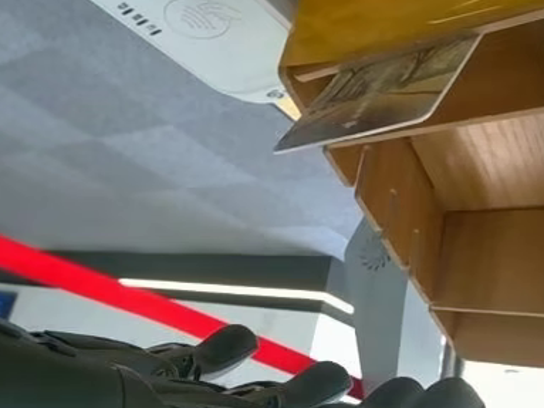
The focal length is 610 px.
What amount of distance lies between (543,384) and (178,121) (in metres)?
2.470

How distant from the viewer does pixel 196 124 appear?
7.530 ft

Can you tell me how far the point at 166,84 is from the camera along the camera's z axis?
2.091m

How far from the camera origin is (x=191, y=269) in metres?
3.847

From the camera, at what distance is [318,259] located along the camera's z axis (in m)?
3.332

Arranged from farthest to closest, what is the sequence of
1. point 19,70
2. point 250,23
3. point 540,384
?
point 540,384
point 19,70
point 250,23

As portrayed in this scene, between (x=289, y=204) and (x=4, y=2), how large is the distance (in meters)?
1.333

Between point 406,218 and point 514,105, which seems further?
point 406,218

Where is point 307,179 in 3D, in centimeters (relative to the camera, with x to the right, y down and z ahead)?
(14.7, -9.4, 246.6)

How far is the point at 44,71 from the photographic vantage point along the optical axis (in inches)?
88.40

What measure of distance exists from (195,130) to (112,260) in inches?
88.16

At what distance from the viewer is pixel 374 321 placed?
1.362m

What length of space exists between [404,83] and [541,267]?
130mm

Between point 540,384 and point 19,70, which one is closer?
point 19,70

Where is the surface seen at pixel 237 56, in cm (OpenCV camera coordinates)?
(-1.5, -7.0, 29.7)

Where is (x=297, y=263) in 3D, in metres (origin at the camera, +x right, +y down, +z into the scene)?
(0.148, 0.335, 3.397)

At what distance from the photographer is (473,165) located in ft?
0.902

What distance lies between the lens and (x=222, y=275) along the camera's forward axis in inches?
144.99

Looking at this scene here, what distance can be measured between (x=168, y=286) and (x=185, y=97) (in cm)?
200.6

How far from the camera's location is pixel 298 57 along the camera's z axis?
8.96 inches

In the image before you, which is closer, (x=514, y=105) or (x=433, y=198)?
(x=514, y=105)

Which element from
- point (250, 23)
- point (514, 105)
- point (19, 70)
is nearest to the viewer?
point (514, 105)

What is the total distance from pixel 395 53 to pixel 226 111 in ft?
6.485
